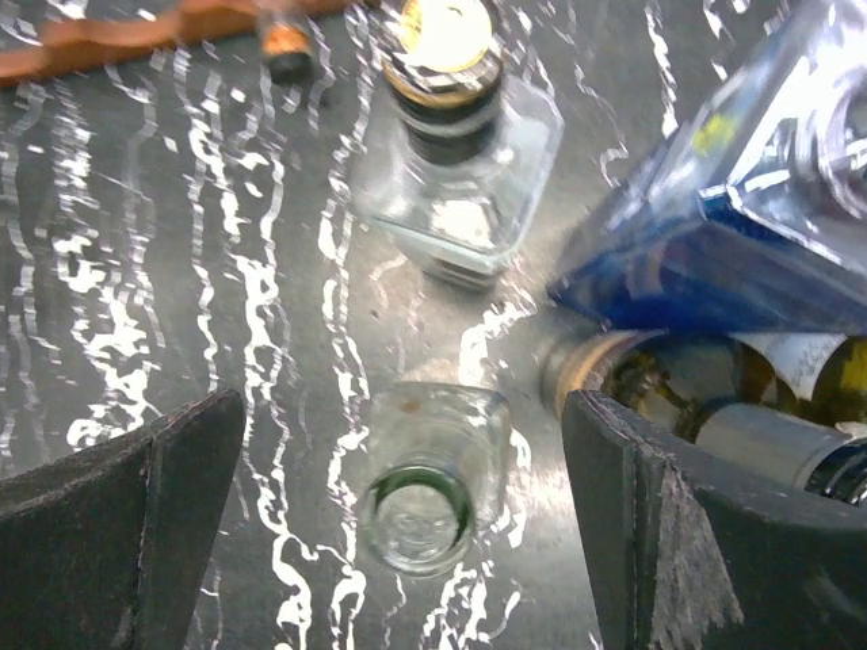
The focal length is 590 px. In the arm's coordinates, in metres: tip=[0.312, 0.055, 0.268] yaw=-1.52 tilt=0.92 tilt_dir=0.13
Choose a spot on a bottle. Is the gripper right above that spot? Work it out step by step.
Bottle: pixel (463, 132)
Where the gripper would land: (456, 372)
Error right in the picture ~ 0.016 m
Error up in the picture ~ 0.067 m
Picture right, in the arm's axes = (cos(yaw), sin(yaw)) = (cos(-1.52), sin(-1.52)) = (0.051, -0.999)
Picture up, in the arm's axes = (-sin(yaw), cos(yaw)) = (0.999, 0.051)
Move = error right * picture right + error up * picture up = 0.016 * (0.051, -0.999) + 0.067 * (0.999, 0.051) = (0.068, -0.013) m
New position = tip + move = (0.312, 0.055) + (0.068, -0.013) = (0.380, 0.042) m
Distance to move = sqrt(0.068**2 + (-0.013)**2) = 0.069 m
Lined up (within 0.02 m)? 0.069 >= 0.02, so no
